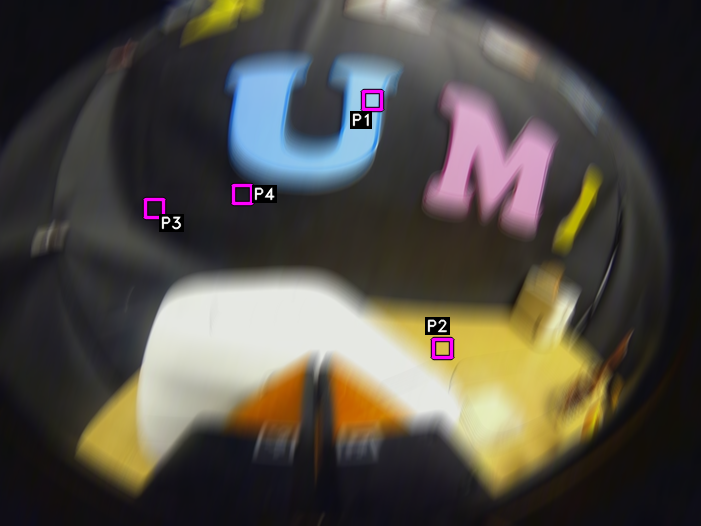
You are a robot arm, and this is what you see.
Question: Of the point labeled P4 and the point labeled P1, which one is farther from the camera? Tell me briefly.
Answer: The point labeled P4 is further away.

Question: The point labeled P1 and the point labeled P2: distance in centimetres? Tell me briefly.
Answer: Best guess: 64.2 centimetres.

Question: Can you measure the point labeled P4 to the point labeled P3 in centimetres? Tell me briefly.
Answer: About 24.2 centimetres, straight-line.

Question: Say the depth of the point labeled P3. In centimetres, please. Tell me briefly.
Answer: Around 38.8 centimetres.

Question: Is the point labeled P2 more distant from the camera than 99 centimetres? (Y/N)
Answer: N

